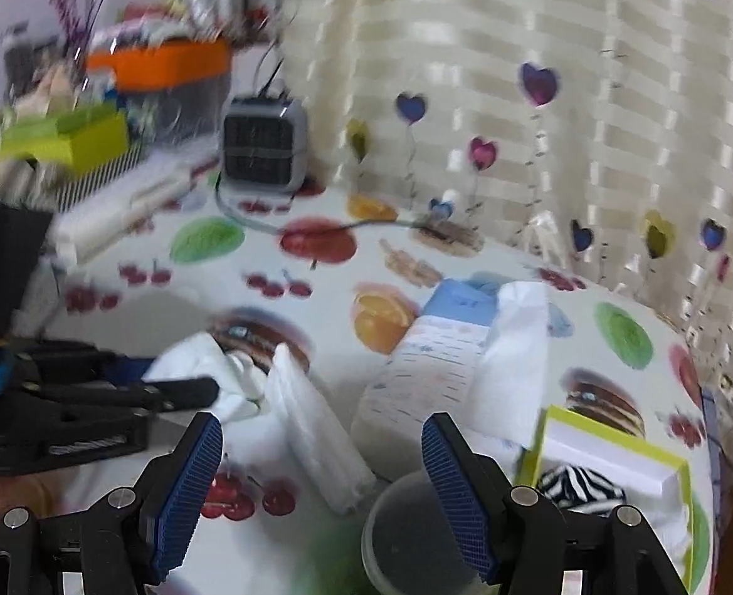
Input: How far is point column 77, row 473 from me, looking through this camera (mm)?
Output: 177 millimeters
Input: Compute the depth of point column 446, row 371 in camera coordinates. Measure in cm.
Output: 20.4 centimeters
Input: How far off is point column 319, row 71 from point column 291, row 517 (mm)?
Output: 563 millimeters
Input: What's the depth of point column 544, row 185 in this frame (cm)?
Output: 54.1 centimeters
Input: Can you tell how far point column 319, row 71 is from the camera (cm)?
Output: 50.7 centimeters
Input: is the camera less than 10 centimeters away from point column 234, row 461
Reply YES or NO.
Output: NO
